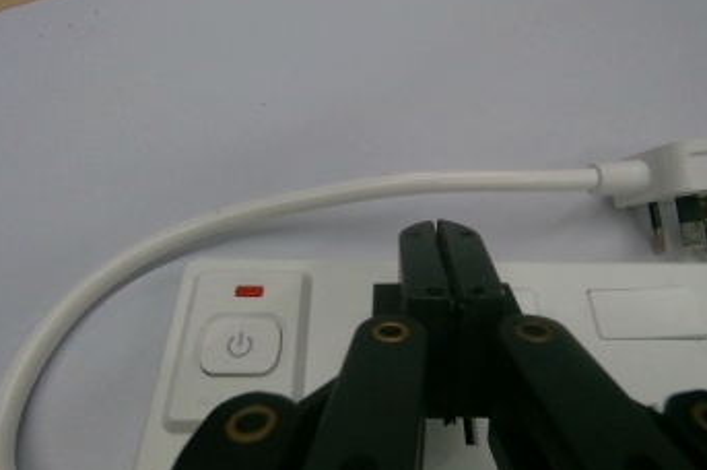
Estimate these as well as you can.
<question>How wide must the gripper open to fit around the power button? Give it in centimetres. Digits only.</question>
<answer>1.8</answer>
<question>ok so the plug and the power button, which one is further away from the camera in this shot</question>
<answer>plug</answer>
